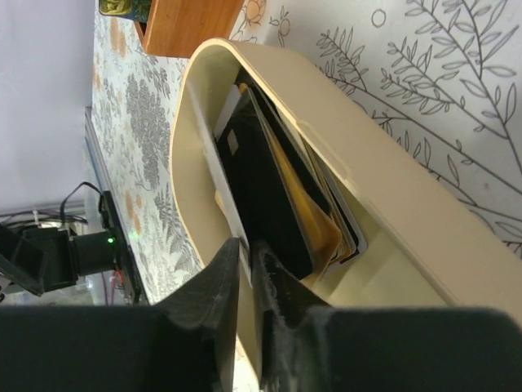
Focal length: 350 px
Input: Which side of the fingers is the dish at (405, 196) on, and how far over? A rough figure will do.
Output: right by 4 centimeters
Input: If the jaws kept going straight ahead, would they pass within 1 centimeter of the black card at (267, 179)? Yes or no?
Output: no
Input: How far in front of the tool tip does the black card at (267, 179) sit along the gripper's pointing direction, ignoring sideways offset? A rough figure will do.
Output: 2 centimeters
